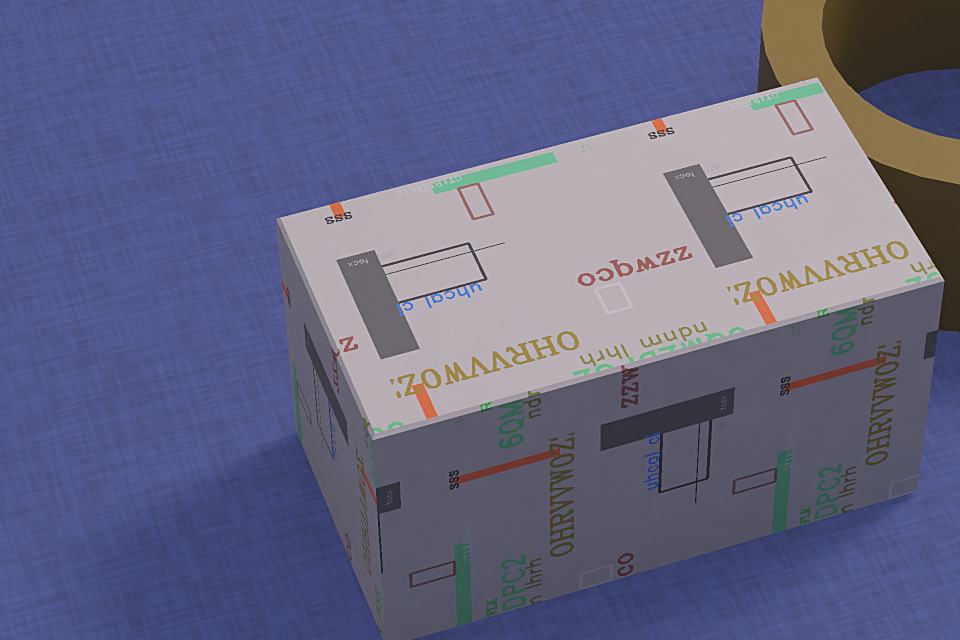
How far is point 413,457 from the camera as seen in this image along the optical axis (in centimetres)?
64.1

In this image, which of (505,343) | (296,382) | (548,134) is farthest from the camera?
(548,134)

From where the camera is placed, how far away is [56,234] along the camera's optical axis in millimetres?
770

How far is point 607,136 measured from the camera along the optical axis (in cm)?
68.9

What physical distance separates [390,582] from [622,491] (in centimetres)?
5.2

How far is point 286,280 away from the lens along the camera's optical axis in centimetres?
68.3

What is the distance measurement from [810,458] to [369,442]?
4.17 inches

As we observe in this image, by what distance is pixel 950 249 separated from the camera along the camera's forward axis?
28.48 inches

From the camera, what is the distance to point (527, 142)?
788mm

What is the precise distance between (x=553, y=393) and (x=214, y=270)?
144 millimetres

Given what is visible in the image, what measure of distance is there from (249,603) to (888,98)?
218 mm

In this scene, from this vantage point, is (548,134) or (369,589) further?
(548,134)

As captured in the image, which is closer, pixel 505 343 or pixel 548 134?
pixel 505 343

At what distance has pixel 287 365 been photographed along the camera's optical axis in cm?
74.0

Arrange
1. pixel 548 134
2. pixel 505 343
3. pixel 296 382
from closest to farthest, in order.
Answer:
pixel 505 343, pixel 296 382, pixel 548 134

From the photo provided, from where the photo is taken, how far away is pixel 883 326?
663 millimetres

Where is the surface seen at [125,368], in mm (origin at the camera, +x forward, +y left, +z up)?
(740, 82, -11)

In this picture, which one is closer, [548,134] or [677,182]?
[677,182]

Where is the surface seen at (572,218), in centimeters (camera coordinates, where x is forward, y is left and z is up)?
(67.2, -1.9, 2.1)

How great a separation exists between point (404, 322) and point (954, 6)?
8.04 inches

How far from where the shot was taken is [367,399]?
2.097 ft

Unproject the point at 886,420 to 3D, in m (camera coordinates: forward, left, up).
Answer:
(0.687, -0.087, -0.022)

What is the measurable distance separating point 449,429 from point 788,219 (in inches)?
3.50
